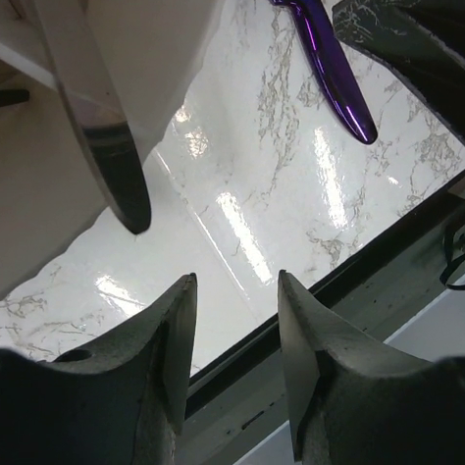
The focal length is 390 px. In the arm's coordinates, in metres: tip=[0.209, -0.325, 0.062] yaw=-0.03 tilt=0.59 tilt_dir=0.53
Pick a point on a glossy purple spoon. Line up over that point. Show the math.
Glossy purple spoon: at (327, 58)
Spot straight below the gripper: (183, 218)
Offset right in the image: about 0.076 m
Offset up in the image: about 0.067 m
Image right, in the arm's axes = (cos(yaw), sin(yaw)) = (cos(-0.03), sin(-0.03)) = (1.000, -0.030)
Image up, in the arm's axes = (-sin(yaw), cos(yaw)) = (0.030, 1.000)
Move = offset right * image right + offset up * image up = 0.076 * (1.000, -0.030) + 0.067 * (0.030, 1.000) = (0.078, 0.065) m
Target = tip + move = (0.209, -0.325) + (0.078, 0.065) = (0.287, -0.260) m
Length of the move = sqrt(0.078^2 + 0.065^2) = 0.102 m
Lined up already (within 0.02 m)? 0.102 >= 0.02, so no
